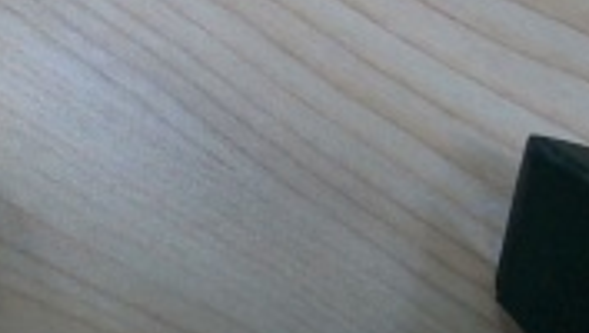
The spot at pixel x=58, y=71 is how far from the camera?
111 mm

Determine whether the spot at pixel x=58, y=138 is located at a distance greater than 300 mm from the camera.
no

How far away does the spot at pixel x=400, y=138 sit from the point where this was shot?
117 mm

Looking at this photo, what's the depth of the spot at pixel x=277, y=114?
115 mm

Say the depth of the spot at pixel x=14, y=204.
100 mm

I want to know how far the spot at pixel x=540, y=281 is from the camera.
90 mm

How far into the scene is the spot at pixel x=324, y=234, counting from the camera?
108 mm

